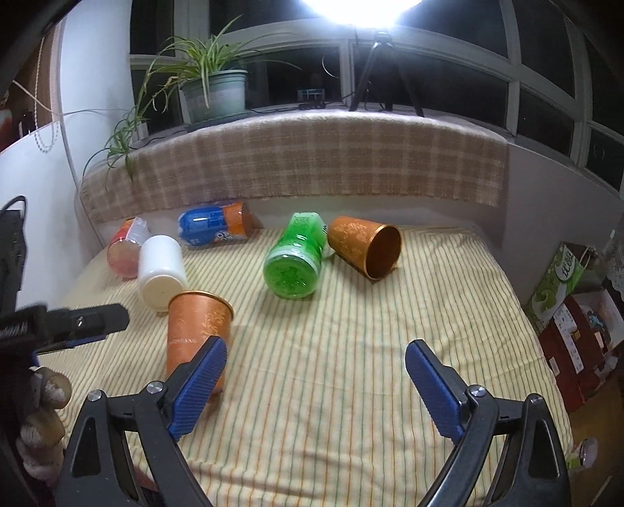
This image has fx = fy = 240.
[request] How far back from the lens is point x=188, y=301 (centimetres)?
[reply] 19.8 cm
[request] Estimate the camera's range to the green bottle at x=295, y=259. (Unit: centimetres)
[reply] 25.3 cm
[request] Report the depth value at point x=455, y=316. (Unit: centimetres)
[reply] 24.7 cm
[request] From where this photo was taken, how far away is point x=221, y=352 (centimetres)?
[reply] 10.3 cm
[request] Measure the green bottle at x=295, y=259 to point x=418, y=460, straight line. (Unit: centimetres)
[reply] 23.0 cm
